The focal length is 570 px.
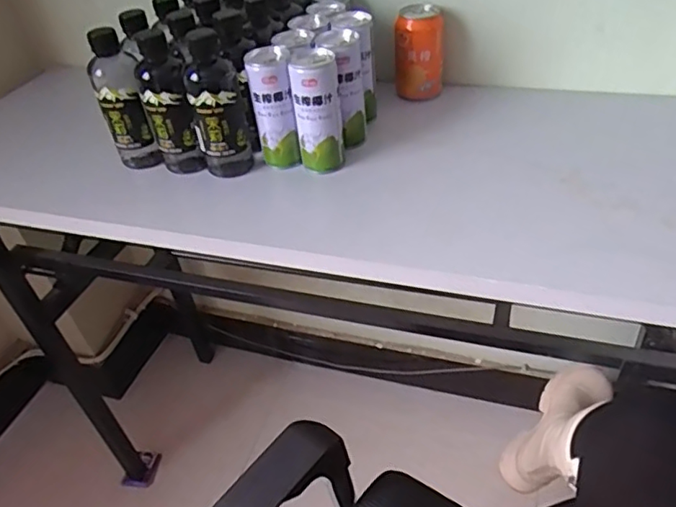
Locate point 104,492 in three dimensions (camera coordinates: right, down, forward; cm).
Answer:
(-51.6, 52.8, 125.4)

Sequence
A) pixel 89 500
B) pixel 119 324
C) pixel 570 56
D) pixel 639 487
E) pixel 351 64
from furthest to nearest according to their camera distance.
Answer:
1. pixel 119 324
2. pixel 89 500
3. pixel 570 56
4. pixel 351 64
5. pixel 639 487

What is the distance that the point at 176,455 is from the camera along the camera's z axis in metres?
1.296

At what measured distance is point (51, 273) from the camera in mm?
964

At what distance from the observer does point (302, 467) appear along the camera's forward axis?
0.559 meters

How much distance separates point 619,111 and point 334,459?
566mm

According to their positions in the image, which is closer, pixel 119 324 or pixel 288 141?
pixel 288 141

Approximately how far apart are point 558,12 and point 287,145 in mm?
401

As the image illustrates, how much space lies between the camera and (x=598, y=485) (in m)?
0.605

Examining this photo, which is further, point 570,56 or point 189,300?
point 189,300

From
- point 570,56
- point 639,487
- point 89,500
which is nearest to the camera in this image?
point 639,487

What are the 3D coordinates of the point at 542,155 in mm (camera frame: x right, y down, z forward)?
(243, -116, 674)

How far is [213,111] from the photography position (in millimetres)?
649

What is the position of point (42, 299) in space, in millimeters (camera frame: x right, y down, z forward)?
(-514, 79, 985)

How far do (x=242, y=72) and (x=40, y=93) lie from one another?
24.94 inches

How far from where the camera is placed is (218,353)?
4.906 feet

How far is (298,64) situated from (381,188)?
17.4cm

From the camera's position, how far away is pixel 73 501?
1246 millimetres

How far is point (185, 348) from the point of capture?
62.56 inches

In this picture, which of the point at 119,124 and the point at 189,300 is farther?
the point at 189,300

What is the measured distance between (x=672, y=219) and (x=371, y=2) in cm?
49.5

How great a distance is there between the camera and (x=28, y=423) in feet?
4.454

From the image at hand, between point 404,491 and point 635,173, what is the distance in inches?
18.19
